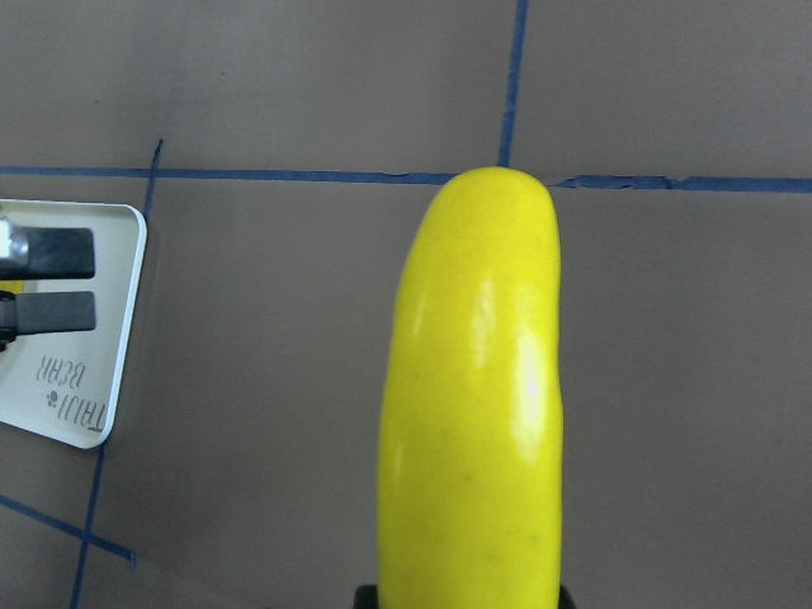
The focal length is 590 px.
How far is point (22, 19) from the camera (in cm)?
80.2
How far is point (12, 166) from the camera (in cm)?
76.8
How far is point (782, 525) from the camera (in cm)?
37.2
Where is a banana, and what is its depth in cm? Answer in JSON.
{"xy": [472, 415], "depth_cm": 12.1}
